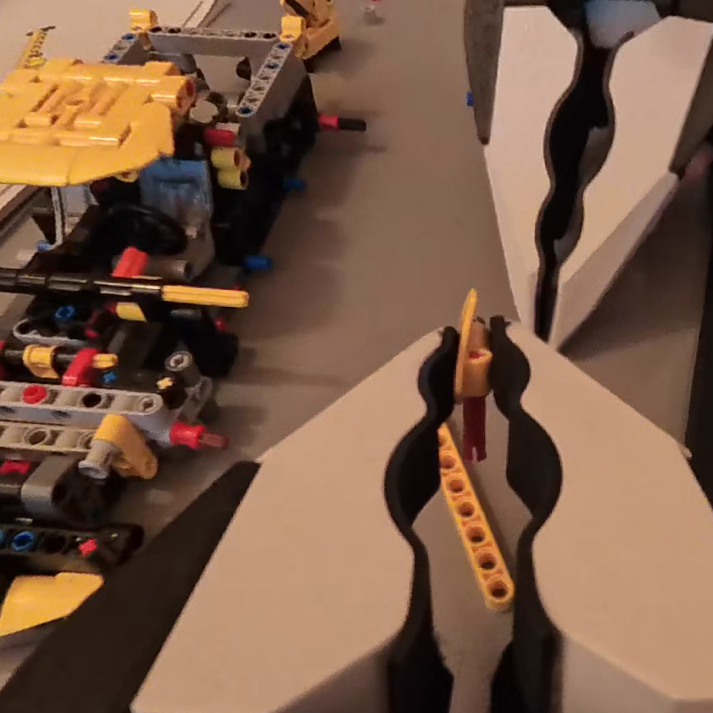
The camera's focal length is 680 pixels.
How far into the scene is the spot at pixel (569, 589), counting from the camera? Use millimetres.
72 mm

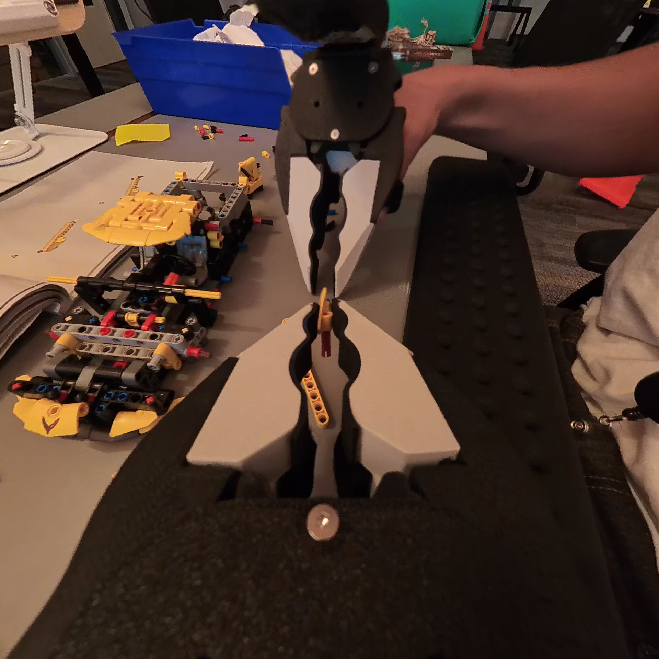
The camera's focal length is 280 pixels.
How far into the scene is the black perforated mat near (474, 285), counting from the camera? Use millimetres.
224 mm

